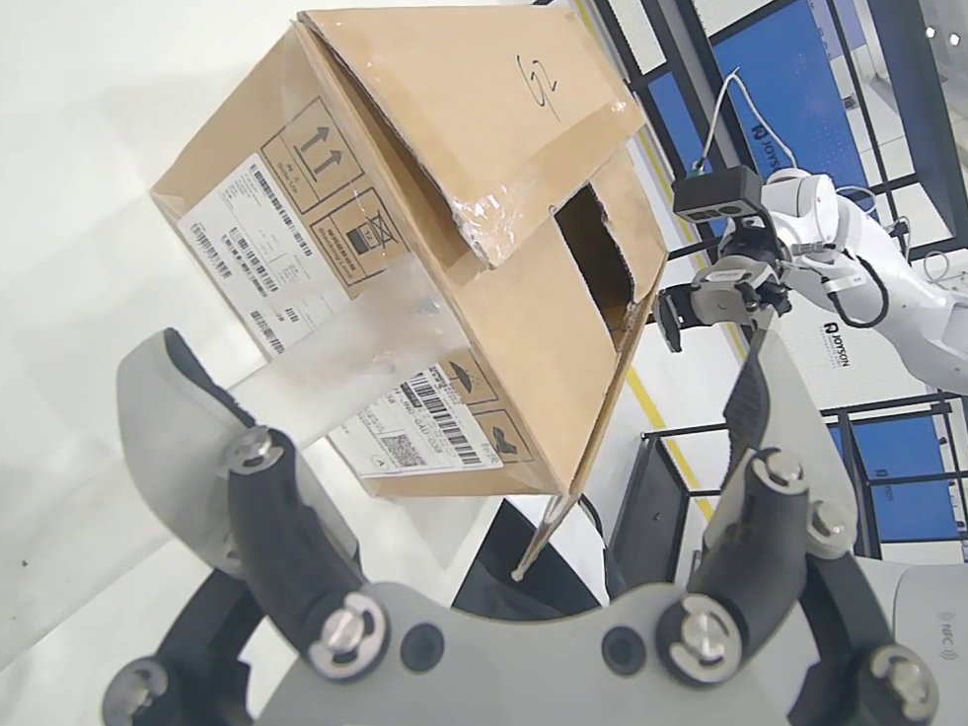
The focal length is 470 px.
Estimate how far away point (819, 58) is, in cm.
240.0
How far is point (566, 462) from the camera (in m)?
0.239
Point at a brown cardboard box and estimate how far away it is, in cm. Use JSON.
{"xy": [463, 138], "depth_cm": 21.3}
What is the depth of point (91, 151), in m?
0.235
